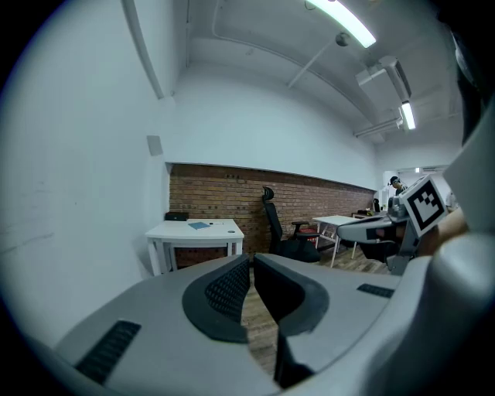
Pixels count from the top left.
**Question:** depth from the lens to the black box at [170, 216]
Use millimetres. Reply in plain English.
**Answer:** Looks like 1157 millimeters.

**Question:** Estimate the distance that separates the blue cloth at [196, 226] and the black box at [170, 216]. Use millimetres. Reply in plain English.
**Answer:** It's about 386 millimeters.

